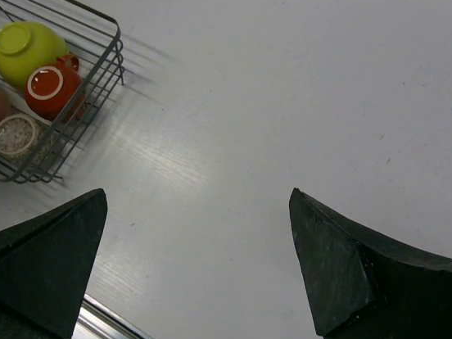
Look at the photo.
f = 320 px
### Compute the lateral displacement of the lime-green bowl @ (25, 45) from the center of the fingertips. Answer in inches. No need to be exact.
Left: 10in.

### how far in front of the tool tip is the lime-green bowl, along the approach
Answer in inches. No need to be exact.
13in.

